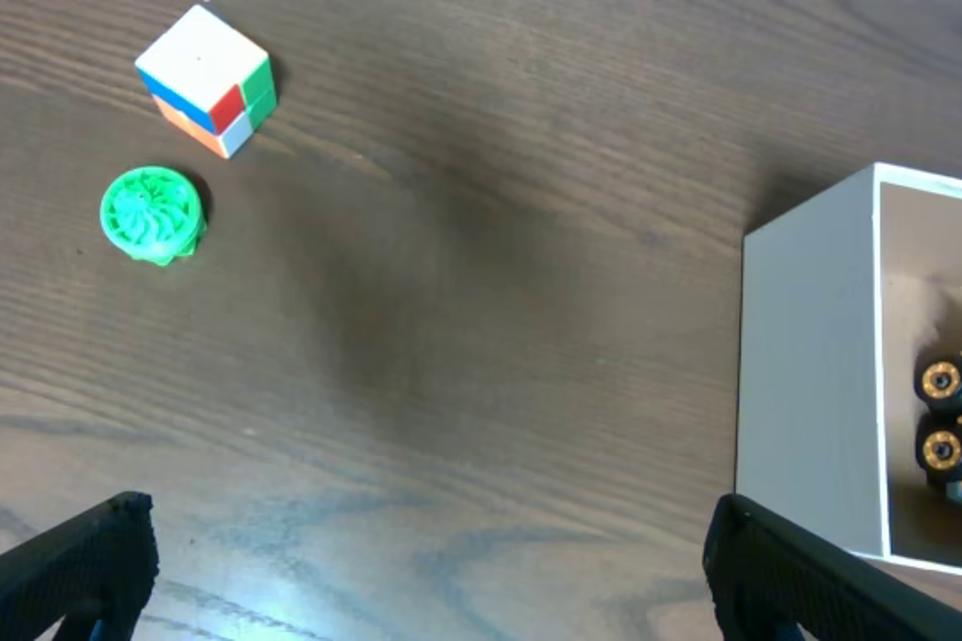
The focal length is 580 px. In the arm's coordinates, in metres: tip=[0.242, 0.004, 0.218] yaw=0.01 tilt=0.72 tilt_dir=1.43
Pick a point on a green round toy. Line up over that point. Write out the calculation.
Green round toy: at (152, 214)
Where the gripper would land: (366, 490)
Gap right in the image ≈ -0.122 m
Gap up in the image ≈ 0.143 m
Image right, in the arm's axes = (cos(yaw), sin(yaw)) = (cos(0.01), sin(0.01)) = (1.000, 0.010)
Image up, in the arm's axes = (-sin(yaw), cos(yaw)) = (-0.010, 1.000)
Move = gap right × image right + gap up × image up = -0.122 × (1.000, 0.010) + 0.143 × (-0.010, 1.000) = (-0.123, 0.142) m
New position = tip + move = (0.242, 0.004) + (-0.123, 0.142) = (0.119, 0.146) m
Length of the move = √((-0.123)² + 0.142²) = 0.188 m
Already lined up (within 0.02 m)? 0.188 ≥ 0.02, so no
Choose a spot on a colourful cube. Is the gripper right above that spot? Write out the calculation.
Colourful cube: at (202, 68)
Where the gripper would land: (366, 490)
Gap right in the image ≈ -0.097 m
Gap up in the image ≈ 0.216 m
Image right, in the arm's axes = (cos(yaw), sin(yaw)) = (cos(0.01), sin(0.01)) = (1.000, 0.010)
Image up, in the arm's axes = (-sin(yaw), cos(yaw)) = (-0.010, 1.000)
Move = gap right × image right + gap up × image up = -0.097 × (1.000, 0.010) + 0.216 × (-0.010, 1.000) = (-0.099, 0.215) m
New position = tip + move = (0.242, 0.004) + (-0.099, 0.215) = (0.143, 0.219) m
Length of the move = √((-0.099)² + 0.215²) = 0.237 m
Lined up (within 0.02 m)? 0.237 ≥ 0.02, so no
